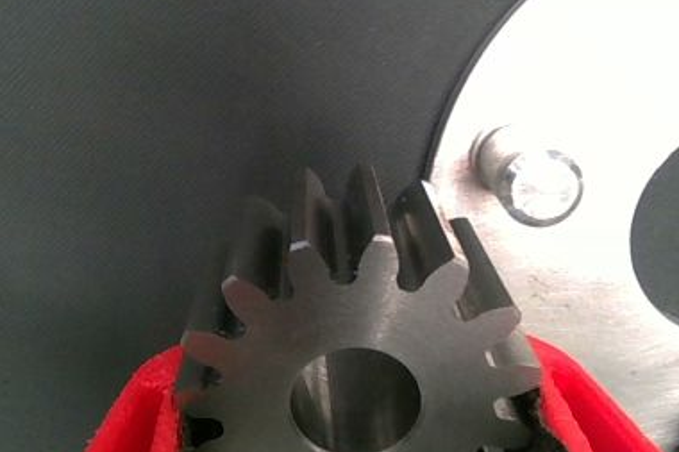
If the gripper always grabs whichever remaining object is closest to the camera, would it grab the bare carrier pin earlier than the planetary gears? Answer: no
In a per-half count of items, which half's total, left or right, does the bare carrier pin add to? Answer: right
Taking x as the pixel column, increasing rightward, which object would argmax over x return: the bare carrier pin or the planetary gears? Answer: the bare carrier pin
Does reaching the bare carrier pin with the camera take a longer move than reaching the planetary gears? Answer: yes
